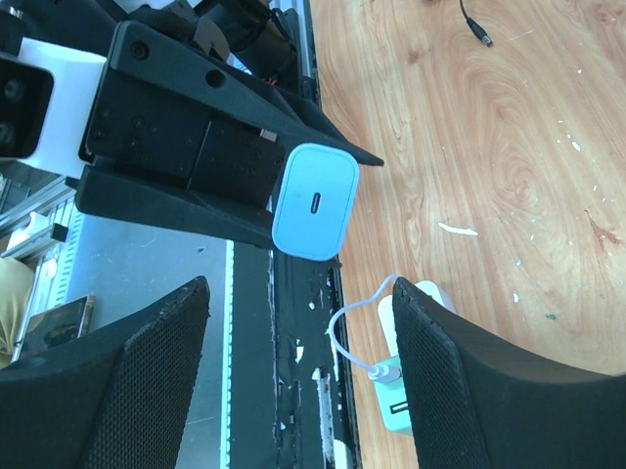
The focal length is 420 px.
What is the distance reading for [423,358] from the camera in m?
0.104

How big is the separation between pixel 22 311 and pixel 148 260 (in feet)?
1.084

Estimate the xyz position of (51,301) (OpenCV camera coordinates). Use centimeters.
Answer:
(-41.2, 10.6, 66.3)

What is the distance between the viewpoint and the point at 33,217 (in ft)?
2.525

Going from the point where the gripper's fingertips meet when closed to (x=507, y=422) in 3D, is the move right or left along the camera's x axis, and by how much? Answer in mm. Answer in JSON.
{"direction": "right", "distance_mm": 32}

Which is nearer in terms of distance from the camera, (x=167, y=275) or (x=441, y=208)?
(x=441, y=208)

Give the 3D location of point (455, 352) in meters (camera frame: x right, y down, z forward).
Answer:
(0.028, 0.023, 0.083)

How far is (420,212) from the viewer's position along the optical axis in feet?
1.198

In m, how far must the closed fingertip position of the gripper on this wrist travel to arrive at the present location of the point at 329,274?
0.247

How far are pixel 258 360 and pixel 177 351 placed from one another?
29.5cm

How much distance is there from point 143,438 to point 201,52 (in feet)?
0.512

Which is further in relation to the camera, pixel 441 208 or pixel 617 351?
pixel 441 208

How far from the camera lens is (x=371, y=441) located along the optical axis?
0.314 m

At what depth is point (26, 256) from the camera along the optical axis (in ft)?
2.485

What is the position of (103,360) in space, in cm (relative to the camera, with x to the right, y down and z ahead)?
(-3.9, 2.3, 7.8)

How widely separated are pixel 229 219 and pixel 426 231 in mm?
209

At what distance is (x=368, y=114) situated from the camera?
44.4 centimetres

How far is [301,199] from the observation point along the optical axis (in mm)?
157

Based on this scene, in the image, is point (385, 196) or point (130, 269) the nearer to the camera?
point (385, 196)

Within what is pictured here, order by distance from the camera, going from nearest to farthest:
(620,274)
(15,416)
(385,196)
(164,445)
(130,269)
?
(15,416) → (164,445) → (620,274) → (385,196) → (130,269)

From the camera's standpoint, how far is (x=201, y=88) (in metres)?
0.183

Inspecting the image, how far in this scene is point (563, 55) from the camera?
13.63 inches

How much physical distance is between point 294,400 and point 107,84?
0.284m

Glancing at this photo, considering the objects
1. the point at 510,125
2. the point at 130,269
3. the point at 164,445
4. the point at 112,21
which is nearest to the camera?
the point at 164,445

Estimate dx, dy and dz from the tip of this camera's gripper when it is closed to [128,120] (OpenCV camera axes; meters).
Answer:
(-0.080, -0.071, 0.044)

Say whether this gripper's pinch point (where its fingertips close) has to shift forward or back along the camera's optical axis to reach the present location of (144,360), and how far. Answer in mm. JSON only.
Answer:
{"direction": "back", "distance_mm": 57}

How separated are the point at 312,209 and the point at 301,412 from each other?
0.254 meters
